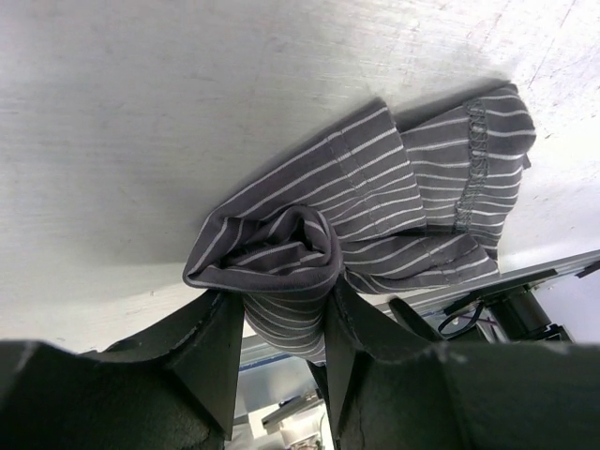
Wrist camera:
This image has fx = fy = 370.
Checking: how far is pixel (146,55) from my camera right now (m)? Answer in a sentence. Answer: The camera sees pixel (146,55) at a depth of 0.068 m.
Is pixel (391,345) more remote from the camera than pixel (583,59)? Answer: No.
distance camera pixel (242,169)
Report lengths in m. Answer in a sentence. Answer: The image puts pixel (242,169) at a depth of 0.105 m.
Tell me the distance between the camera and the underwear at (394,197). Report lengths in m. Answer in a sentence. Answer: Along the camera's viewing axis, the underwear at (394,197) is 0.121 m out.
